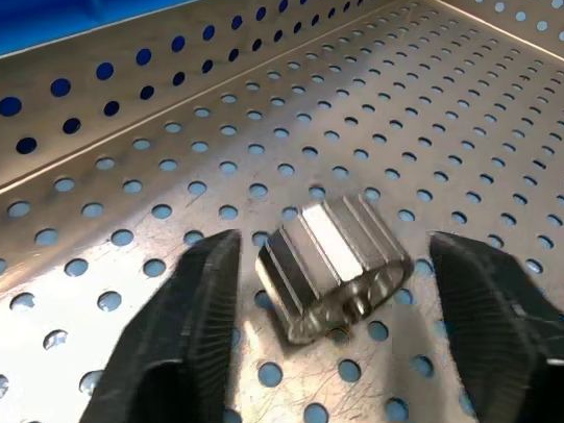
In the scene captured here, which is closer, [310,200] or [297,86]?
[310,200]

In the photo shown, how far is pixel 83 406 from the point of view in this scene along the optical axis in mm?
92

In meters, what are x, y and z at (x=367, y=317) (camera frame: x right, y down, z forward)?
(0.024, 0.030, 0.115)

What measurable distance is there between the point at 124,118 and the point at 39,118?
1.21 inches

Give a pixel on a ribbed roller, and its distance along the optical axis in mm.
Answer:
[334,265], 95 mm

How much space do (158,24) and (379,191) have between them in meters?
0.094

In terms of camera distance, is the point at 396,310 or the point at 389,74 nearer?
the point at 396,310

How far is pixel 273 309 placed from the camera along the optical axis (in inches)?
4.52

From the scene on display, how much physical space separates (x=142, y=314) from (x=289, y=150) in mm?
98

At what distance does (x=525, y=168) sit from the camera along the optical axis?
17.1 centimetres

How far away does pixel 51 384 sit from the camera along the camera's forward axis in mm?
94

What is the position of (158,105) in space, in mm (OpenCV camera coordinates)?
(-47, -40, 154)

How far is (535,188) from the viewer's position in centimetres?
16.3

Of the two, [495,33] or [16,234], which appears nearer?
[16,234]

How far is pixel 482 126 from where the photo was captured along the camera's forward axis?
0.607ft

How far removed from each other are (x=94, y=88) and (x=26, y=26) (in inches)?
0.98

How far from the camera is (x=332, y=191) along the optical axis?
0.146 m

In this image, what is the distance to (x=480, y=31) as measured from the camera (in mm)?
254
